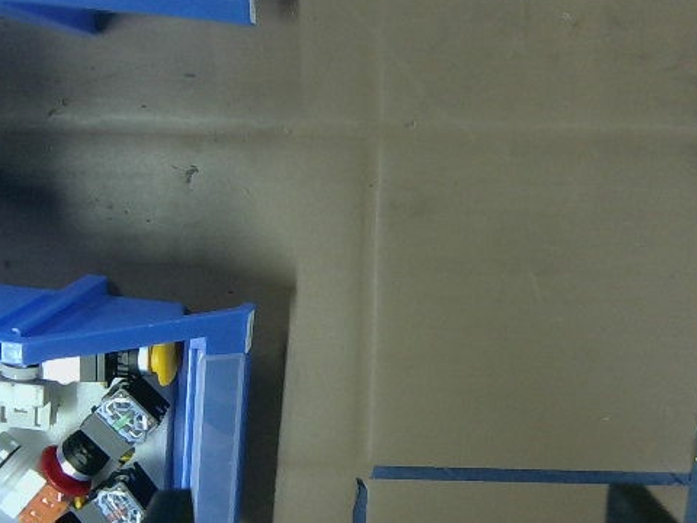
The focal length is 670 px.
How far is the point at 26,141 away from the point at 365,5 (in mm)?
228

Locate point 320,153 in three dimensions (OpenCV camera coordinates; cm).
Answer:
(-1.8, -6.8, 42.4)

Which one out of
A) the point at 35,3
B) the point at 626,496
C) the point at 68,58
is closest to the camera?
the point at 626,496

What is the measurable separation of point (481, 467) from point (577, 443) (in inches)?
2.67

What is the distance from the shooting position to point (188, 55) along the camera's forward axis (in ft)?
1.351

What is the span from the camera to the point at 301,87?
41.5cm

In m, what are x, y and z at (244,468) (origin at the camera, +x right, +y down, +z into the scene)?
(-0.072, 0.144, 0.469)

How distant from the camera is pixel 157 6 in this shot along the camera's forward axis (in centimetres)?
32.9

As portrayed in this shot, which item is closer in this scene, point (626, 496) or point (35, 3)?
point (626, 496)

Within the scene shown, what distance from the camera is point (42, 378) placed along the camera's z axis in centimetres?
42.3

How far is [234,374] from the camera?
395 millimetres

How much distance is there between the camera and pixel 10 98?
418 millimetres

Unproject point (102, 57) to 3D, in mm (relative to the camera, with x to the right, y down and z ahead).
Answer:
(-151, -126, 413)

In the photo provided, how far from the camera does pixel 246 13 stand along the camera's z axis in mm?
362

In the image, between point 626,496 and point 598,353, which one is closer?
point 626,496

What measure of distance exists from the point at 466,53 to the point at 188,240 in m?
0.212

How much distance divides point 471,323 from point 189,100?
0.231 m

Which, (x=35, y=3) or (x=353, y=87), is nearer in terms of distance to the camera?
(x=35, y=3)

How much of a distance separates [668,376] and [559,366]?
74mm

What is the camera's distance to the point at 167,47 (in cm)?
41.1

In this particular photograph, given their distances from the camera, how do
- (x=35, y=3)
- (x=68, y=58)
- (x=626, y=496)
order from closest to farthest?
(x=626, y=496) → (x=35, y=3) → (x=68, y=58)

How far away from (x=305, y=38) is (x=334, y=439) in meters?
0.265

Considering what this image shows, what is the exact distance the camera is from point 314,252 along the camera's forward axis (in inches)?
17.20
